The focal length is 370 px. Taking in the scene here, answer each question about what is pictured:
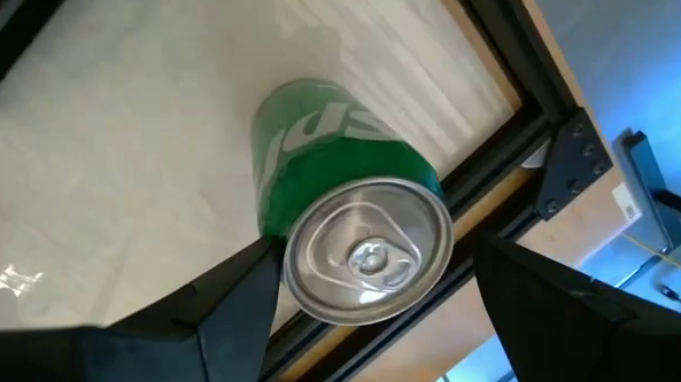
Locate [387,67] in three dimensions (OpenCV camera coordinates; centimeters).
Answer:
(2.7, -7.1, 21.2)

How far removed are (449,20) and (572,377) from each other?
193mm

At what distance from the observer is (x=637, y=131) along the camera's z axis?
135.5 centimetres

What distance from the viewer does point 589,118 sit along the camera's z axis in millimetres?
236

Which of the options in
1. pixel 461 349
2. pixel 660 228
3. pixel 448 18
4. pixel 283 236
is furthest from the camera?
pixel 660 228

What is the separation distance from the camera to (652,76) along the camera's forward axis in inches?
49.56

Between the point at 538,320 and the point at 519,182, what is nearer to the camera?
the point at 538,320

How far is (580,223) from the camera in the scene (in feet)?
1.012

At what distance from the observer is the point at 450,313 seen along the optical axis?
1.050 feet

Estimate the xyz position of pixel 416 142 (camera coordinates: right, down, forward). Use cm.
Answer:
(4.9, -3.1, 23.8)

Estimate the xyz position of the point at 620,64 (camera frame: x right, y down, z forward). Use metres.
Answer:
(0.928, -0.417, 1.208)

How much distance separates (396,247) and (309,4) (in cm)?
14.1

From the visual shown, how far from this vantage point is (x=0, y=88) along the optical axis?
175 millimetres

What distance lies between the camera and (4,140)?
18.6cm

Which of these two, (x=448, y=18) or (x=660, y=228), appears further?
(x=660, y=228)

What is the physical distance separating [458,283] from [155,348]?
0.264m

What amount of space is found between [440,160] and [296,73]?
109 millimetres

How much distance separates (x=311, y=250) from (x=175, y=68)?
0.137 meters

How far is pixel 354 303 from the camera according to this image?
11.6 cm

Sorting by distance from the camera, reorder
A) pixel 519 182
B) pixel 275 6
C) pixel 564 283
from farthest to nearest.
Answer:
pixel 519 182 → pixel 275 6 → pixel 564 283

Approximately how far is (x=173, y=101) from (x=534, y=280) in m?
0.186

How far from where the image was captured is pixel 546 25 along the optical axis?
0.223m

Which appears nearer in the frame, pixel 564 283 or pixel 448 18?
pixel 564 283
